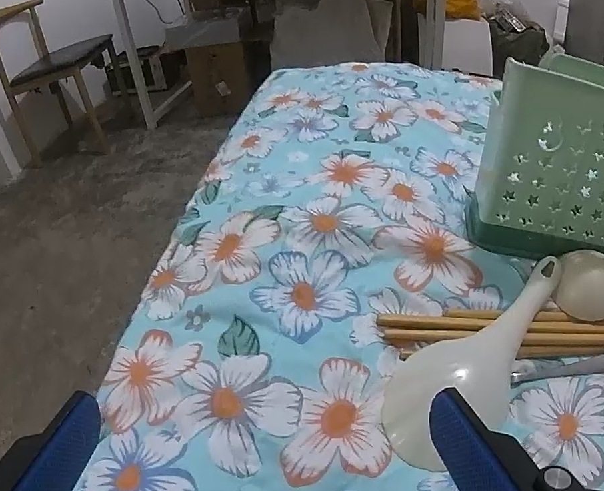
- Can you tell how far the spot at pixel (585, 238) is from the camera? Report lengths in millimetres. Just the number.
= 259
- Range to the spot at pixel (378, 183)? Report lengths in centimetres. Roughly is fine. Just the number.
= 32
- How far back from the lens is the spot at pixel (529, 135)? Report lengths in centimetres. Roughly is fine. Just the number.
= 23
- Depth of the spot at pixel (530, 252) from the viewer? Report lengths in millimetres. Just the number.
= 277
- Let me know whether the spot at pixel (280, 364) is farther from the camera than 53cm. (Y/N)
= N
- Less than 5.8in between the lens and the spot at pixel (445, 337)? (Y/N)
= N
